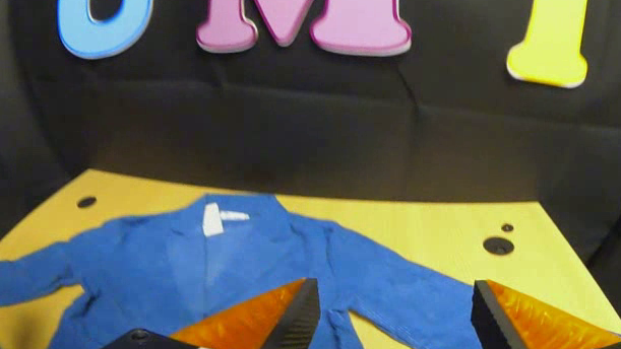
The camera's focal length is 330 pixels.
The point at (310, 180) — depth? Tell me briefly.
Looking through the camera, the point at (310, 180) is about 602 mm away.
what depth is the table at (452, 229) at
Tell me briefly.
From the viewpoint of this photo, the table at (452, 229) is 506 mm away.
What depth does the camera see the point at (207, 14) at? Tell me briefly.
The camera is separated from the point at (207, 14) by 437 mm.
